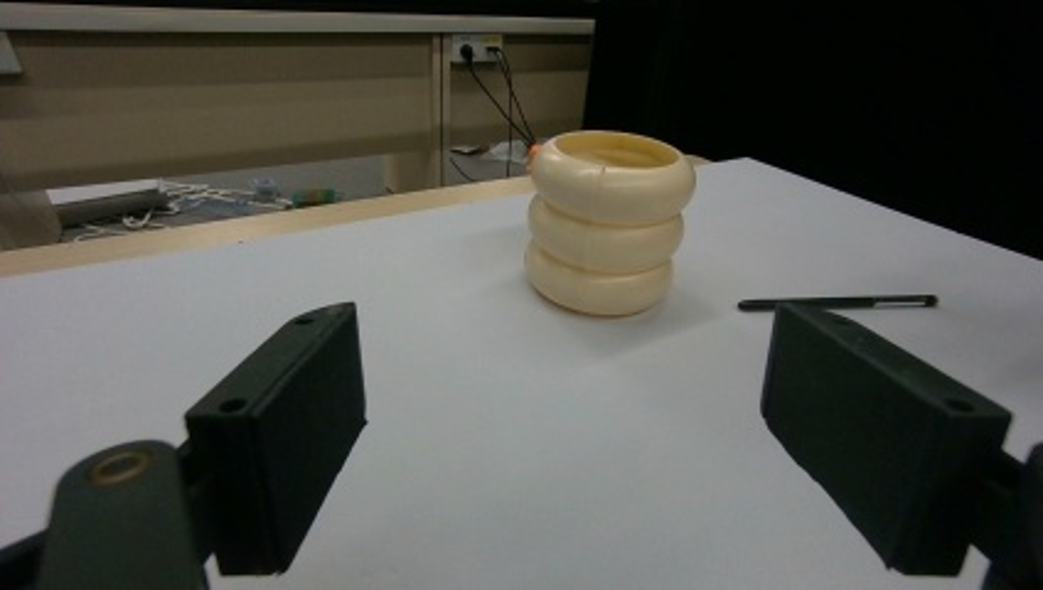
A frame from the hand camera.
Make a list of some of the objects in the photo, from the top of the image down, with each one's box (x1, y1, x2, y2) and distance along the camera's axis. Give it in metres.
white power outlet: [450, 34, 504, 64]; 1.561 m
cream ribbed cup: [524, 130, 696, 315]; 0.298 m
black pen: [738, 295, 937, 312]; 0.375 m

